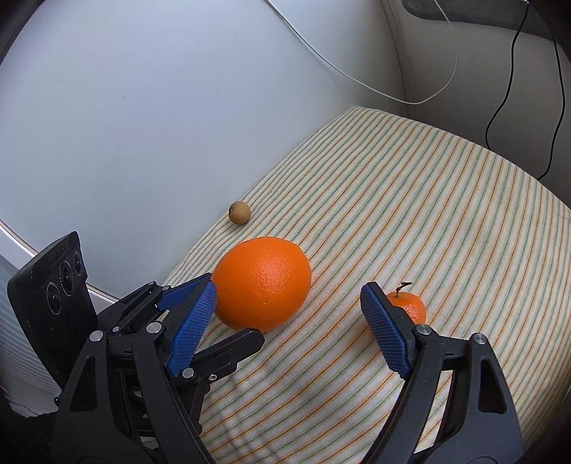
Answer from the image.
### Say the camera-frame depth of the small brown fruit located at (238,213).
23.1 centimeters.

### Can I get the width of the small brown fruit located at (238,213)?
2.4 centimeters.

